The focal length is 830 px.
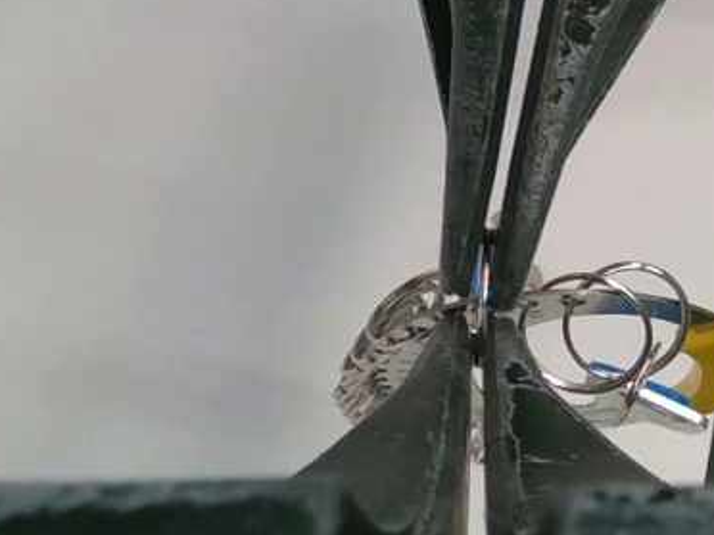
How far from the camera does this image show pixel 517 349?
0.398ft

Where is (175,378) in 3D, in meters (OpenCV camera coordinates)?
(-0.089, 0.055, 0.436)

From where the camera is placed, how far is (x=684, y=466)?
1.136 ft

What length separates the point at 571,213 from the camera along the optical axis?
1.348 ft

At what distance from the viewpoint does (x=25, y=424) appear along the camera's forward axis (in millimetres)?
450

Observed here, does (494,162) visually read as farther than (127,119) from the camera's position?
No

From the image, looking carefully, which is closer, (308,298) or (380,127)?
(308,298)

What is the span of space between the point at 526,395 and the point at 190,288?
1.215 ft

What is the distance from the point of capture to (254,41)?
0.521 m

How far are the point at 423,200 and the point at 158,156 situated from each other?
16.4cm

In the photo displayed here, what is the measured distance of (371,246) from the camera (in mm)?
436

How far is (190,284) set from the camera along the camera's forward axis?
0.458 m

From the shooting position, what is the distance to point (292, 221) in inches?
17.99

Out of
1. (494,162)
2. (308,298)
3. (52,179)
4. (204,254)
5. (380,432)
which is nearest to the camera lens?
(380,432)

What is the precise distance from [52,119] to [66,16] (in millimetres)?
85

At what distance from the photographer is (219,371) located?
43.1 centimetres

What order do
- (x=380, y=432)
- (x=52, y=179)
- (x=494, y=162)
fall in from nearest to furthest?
1. (x=380, y=432)
2. (x=494, y=162)
3. (x=52, y=179)

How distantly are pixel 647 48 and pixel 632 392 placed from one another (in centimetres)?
33.9

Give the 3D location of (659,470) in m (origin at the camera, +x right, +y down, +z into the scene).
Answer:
(0.132, 0.089, 0.349)

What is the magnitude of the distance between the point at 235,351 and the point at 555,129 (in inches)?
13.27

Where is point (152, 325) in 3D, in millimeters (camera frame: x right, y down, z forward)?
(-104, 29, 453)

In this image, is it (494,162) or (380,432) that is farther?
(494,162)

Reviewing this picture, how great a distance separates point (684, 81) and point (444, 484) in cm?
40.3
